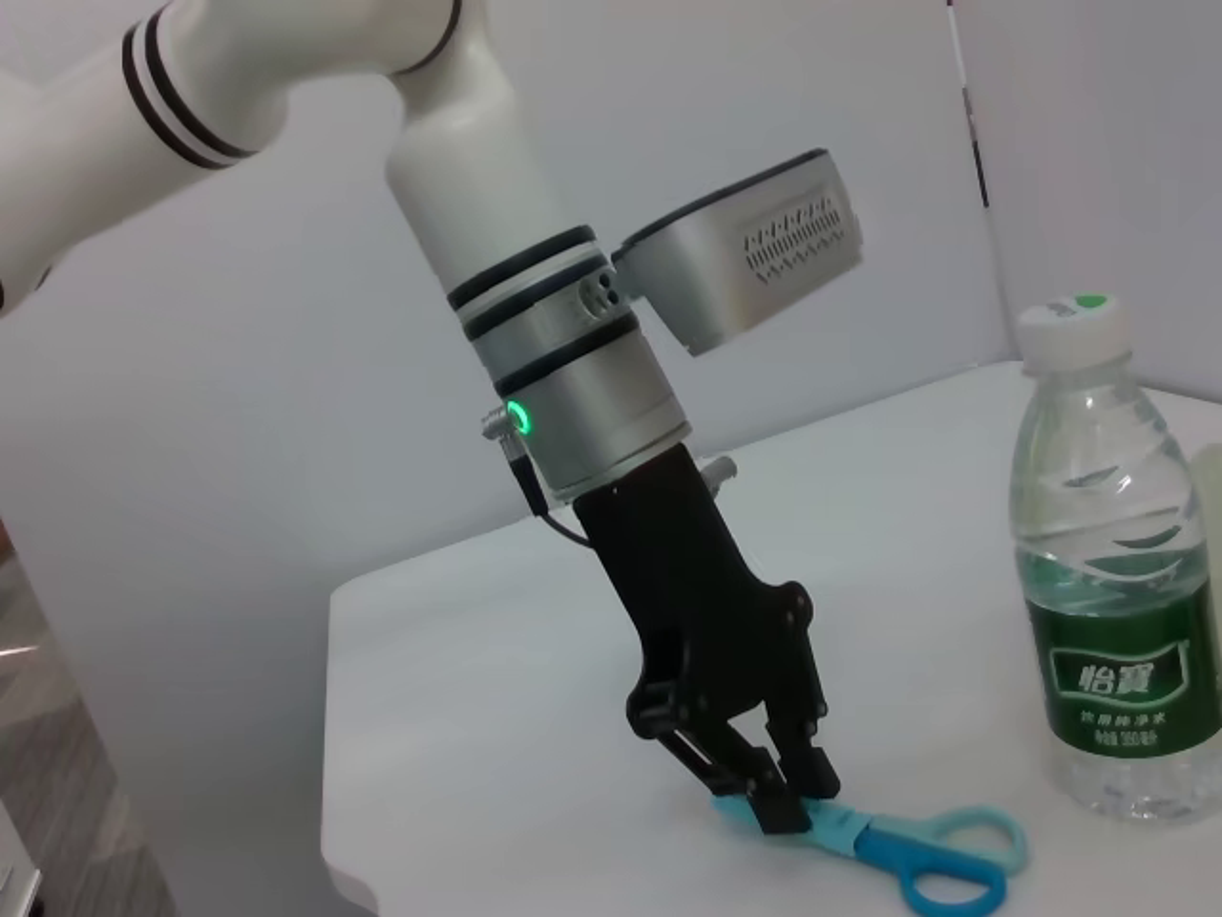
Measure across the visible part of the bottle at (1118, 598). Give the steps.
Physical span ≈ 18.0 cm
Endpoints: (1075, 299), (1150, 819)
Span in pixels = √((1150 − 1075)² + (819 − 299)²) = 525 px
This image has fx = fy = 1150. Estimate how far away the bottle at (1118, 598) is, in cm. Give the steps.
Depth = focal length × physical span ÷ span in pixels = 1150 × 18.0 ÷ 525 = 39.4 cm
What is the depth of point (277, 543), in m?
0.922
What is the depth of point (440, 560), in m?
0.898
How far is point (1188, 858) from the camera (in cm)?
38.3
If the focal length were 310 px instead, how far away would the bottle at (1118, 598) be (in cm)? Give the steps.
Depth = focal length × physical span ÷ span in pixels = 310 × 18.0 ÷ 525 = 10.6 cm
